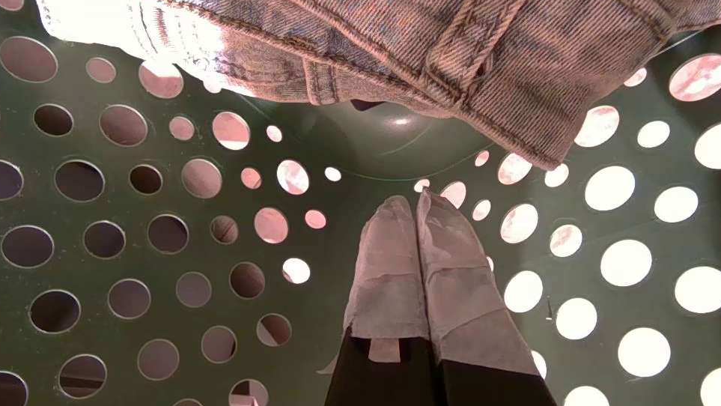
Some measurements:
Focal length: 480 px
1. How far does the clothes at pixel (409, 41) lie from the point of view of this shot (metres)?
That's 0.107 m.
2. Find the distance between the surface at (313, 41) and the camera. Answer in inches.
Maybe 5.6 in.
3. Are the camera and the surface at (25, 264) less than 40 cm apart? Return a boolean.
True
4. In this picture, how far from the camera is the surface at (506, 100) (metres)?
Its depth is about 0.107 m.
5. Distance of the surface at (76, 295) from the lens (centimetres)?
16.9 cm from the camera.
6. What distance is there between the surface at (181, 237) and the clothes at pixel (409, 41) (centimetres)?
It's about 13.6 cm.
